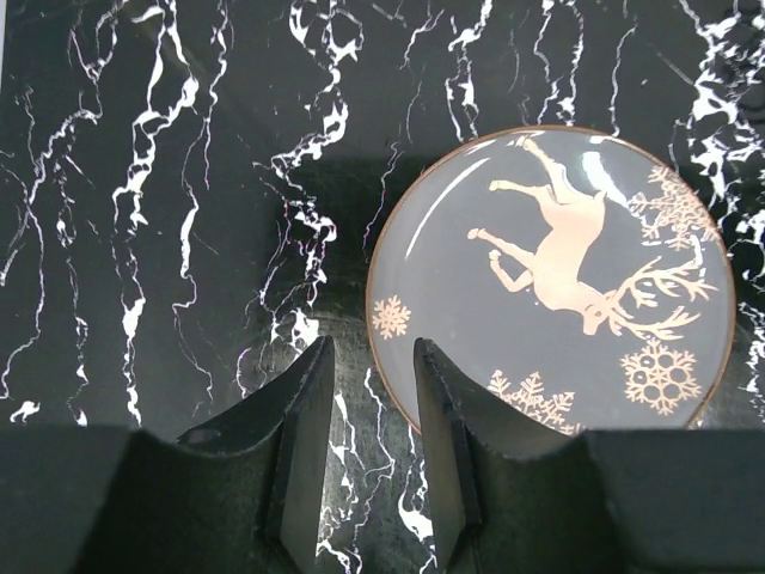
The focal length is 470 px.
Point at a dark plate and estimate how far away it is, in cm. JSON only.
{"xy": [551, 254], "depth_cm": 28.5}
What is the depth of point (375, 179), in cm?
31.3
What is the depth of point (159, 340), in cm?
32.0
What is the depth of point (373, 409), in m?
0.309
